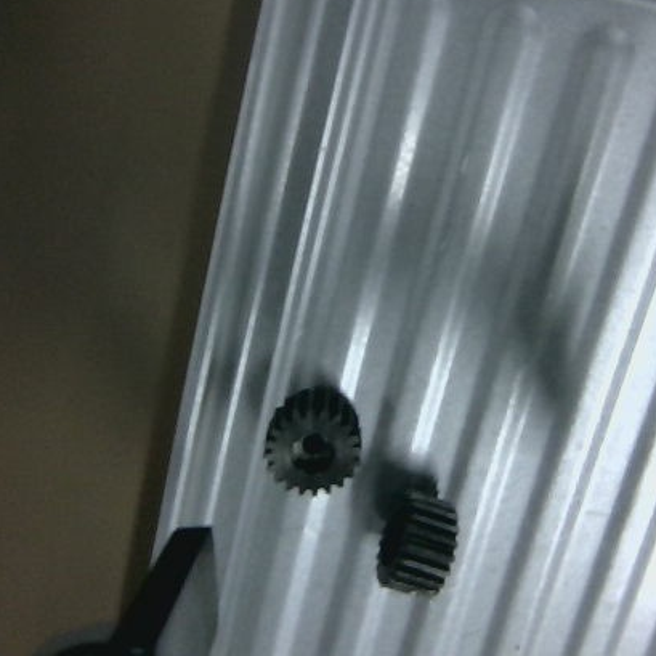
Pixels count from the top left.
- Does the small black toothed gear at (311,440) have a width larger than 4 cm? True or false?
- False
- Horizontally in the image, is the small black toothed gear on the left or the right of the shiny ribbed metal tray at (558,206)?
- Left
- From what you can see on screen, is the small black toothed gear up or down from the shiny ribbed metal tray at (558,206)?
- Down
